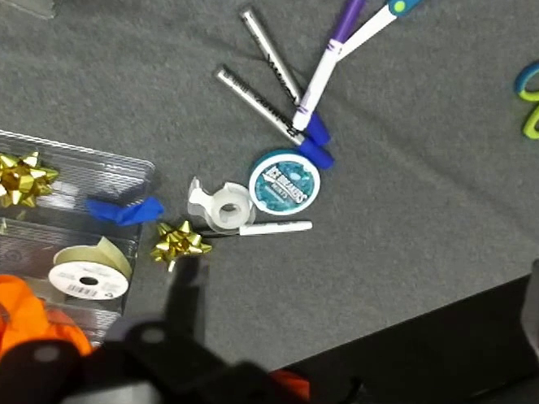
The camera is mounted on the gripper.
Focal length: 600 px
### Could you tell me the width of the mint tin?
Close to 0.078 metres.

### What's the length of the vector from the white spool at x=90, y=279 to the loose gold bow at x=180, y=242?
I get 0.109 metres.

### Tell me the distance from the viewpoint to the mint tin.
Looks like 0.651 metres.

